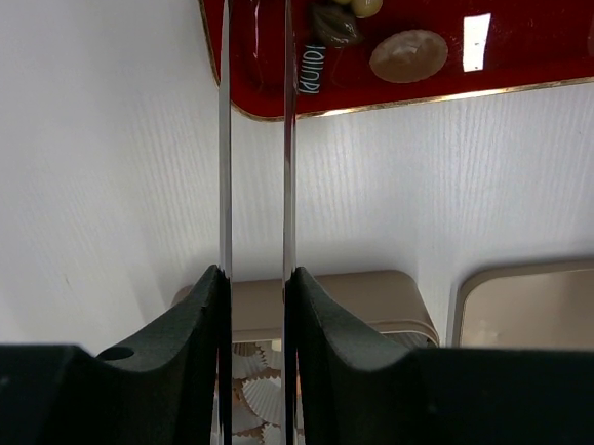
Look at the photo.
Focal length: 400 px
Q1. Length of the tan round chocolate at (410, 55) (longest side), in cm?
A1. 3.6 cm.

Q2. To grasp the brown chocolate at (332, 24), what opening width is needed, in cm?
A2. 2.2 cm.

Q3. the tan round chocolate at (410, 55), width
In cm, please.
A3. 2.4 cm.

